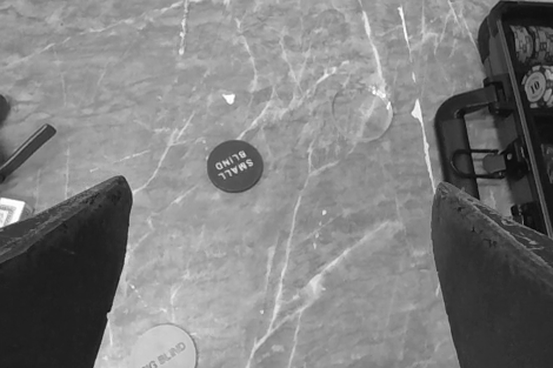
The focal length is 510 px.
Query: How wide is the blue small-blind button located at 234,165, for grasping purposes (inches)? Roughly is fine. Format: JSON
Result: {"estimate_in": 2}
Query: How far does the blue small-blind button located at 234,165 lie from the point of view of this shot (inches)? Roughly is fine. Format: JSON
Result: {"estimate_in": 17}
